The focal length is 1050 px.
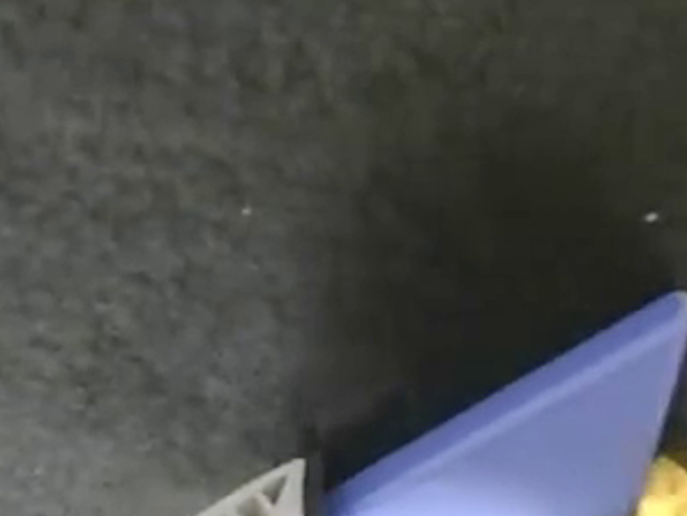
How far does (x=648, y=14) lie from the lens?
0.093 meters

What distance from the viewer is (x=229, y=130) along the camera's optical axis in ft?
0.332

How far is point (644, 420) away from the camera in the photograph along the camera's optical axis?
10.3cm

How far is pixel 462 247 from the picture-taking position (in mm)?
103

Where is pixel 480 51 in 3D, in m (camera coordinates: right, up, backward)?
(0.012, 0.019, -0.096)

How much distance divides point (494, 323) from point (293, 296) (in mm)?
21

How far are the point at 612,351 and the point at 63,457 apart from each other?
0.061 meters

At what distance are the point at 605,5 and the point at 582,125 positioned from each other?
0.011 metres

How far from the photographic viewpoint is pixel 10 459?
0.118 meters

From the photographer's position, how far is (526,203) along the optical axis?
101mm

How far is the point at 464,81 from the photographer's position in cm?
9.7

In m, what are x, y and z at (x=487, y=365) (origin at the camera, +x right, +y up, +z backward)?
(0.015, -0.011, -0.107)

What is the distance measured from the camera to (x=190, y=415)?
0.373 feet

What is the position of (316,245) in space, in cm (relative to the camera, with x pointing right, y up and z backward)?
(-0.3, 0.1, -10.5)

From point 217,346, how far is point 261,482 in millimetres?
16

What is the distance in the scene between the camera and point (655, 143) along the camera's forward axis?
0.097 meters

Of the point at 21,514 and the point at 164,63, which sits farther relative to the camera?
the point at 21,514
